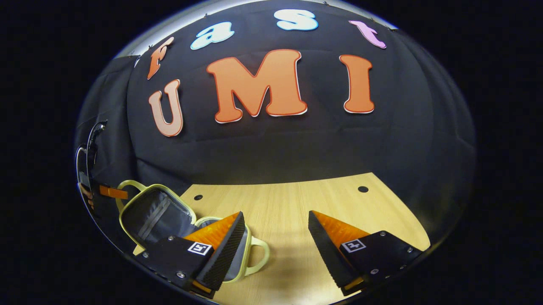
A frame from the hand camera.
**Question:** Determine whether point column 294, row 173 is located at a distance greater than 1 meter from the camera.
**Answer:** No.

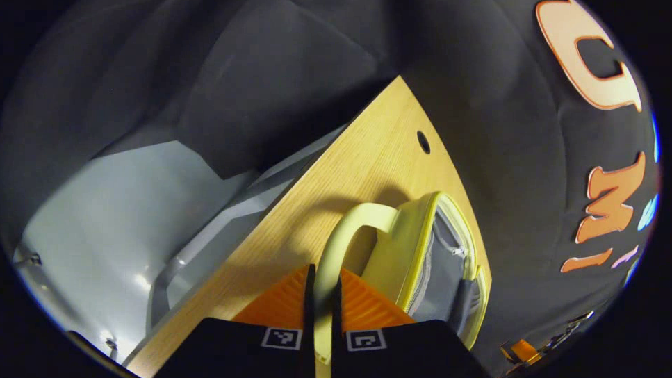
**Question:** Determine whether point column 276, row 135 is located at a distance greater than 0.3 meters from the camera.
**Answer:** Yes.

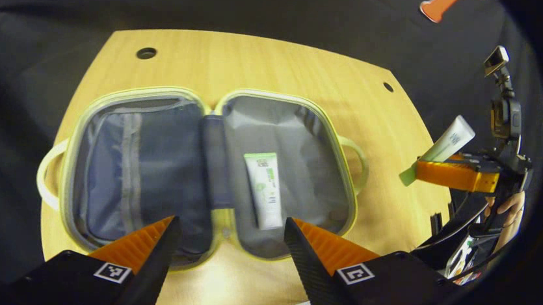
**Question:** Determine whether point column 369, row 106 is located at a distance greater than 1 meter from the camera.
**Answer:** No.

